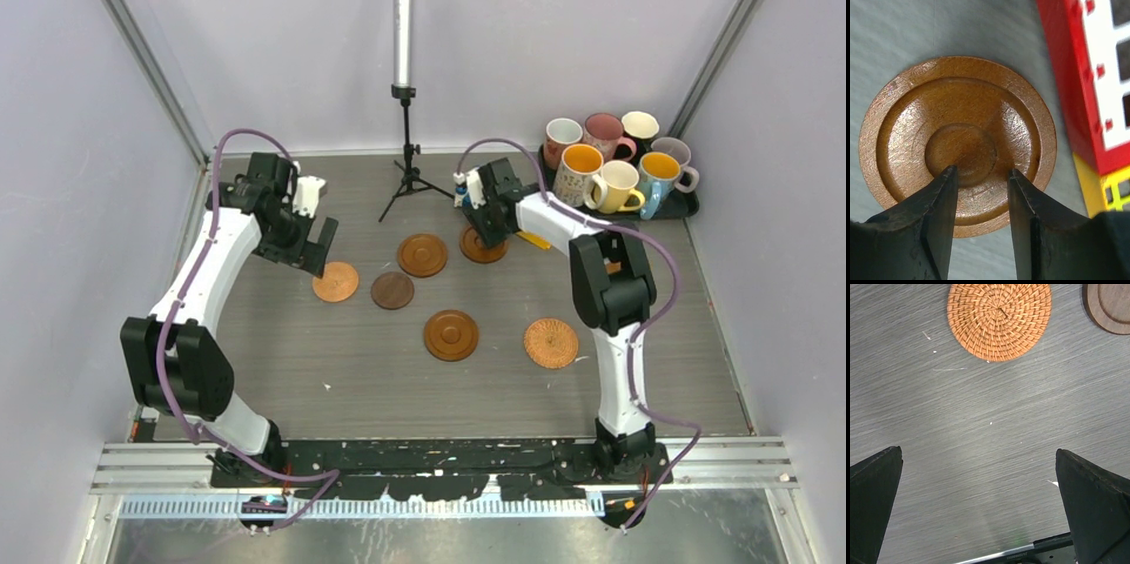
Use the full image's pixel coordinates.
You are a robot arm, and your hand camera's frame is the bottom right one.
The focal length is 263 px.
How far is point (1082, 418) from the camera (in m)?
0.305
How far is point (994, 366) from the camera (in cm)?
27.8
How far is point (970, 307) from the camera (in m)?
0.245
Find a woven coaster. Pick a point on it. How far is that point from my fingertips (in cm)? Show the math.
Where the fingertips would meet: pixel (978, 451), depth ≈ 14.9 cm
Woven coaster: pixel (999, 314), depth ≈ 24.9 cm
Forward = object depth - fingertip depth = 24.9 - 14.9 = 10.0 cm
Right of the fingertips ≈ 1.9 cm
Down from the fingertips ≈ -11.8 cm
Distance = √(forward² + right² + down²) = √(10.0² + 1.9² + (-11.8)²) = 15.6 cm
